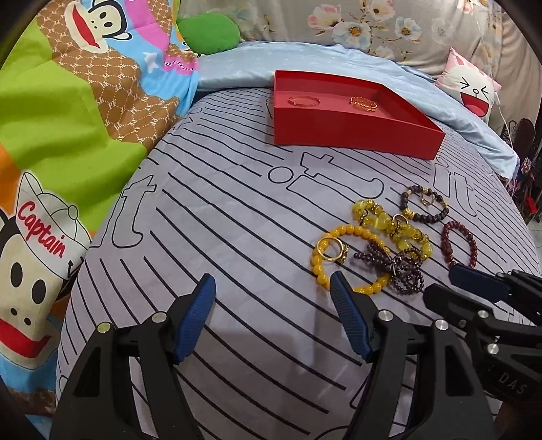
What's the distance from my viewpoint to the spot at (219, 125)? About 27.4 centimeters
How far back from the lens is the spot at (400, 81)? About 48.7 centimeters
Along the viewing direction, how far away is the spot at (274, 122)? About 21.3 centimeters
